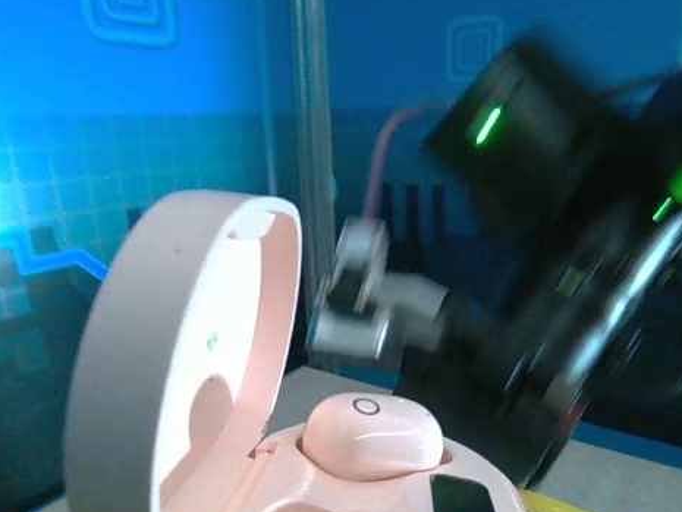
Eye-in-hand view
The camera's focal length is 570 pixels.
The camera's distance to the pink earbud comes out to 80 mm.
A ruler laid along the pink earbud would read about 21 mm.
